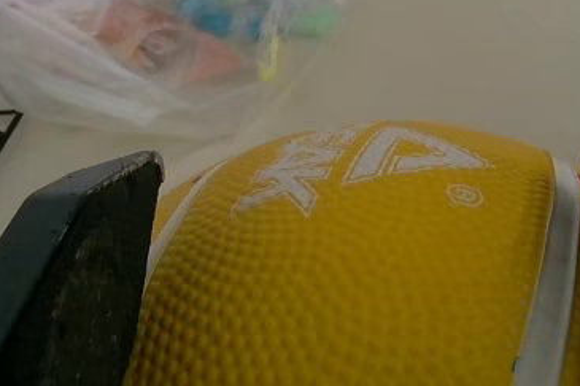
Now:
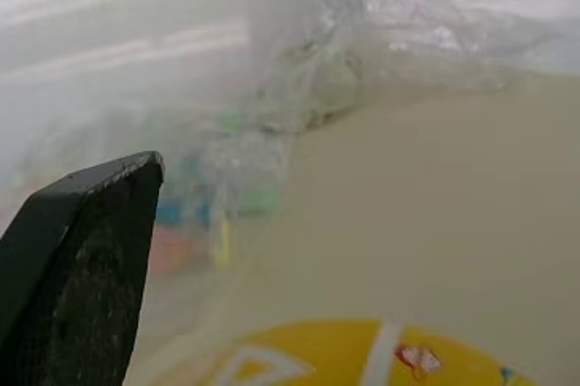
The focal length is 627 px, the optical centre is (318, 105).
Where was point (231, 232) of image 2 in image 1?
[281, 49]
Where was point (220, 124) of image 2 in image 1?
out of view
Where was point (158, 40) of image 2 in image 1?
out of view
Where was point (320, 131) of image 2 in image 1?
out of view
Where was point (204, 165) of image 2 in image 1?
out of view
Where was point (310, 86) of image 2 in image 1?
out of view
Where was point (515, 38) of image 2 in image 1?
out of view
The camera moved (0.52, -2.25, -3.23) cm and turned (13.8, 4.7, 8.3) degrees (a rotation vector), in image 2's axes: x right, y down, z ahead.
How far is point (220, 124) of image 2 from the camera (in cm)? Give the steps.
Match in image 1: out of view, so can't triangulate
Depth by eye ≈ 60.6 cm
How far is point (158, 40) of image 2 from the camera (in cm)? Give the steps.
Match in image 1: out of view, so can't triangulate
Depth by eye ≈ 75.8 cm
